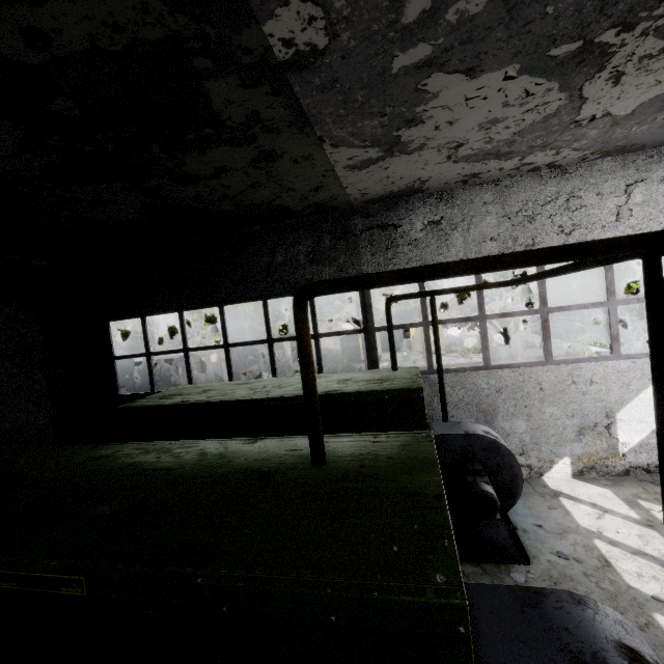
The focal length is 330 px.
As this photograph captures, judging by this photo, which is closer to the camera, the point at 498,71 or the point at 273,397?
the point at 498,71

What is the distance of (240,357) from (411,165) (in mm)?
19694

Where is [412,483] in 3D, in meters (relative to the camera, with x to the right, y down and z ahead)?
(0.58, 1.09, 2.38)

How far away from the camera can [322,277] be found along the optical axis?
8.50 meters

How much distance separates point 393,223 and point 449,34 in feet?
15.5

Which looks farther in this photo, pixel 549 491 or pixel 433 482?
pixel 549 491

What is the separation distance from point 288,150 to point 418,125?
1.98 metres

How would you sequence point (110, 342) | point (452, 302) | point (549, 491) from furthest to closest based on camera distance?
point (452, 302) → point (110, 342) → point (549, 491)

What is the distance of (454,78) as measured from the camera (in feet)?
13.0

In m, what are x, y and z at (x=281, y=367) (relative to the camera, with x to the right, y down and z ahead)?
(-3.93, 2.79, 25.91)

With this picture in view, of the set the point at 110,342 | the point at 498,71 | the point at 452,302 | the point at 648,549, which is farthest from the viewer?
the point at 452,302

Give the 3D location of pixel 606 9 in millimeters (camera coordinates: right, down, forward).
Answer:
(2677, -3142, 3238)

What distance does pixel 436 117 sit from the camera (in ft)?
15.6

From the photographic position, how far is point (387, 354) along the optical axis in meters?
30.8

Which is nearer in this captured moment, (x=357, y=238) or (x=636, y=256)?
(x=636, y=256)

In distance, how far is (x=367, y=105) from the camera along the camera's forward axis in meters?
4.27

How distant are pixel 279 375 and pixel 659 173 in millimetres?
22397

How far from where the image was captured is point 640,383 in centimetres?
712

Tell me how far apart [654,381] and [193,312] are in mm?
21108

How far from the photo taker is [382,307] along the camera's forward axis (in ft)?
44.3

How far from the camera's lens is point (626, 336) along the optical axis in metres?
27.0

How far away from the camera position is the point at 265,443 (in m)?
3.56

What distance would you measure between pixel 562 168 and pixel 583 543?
7.29 meters
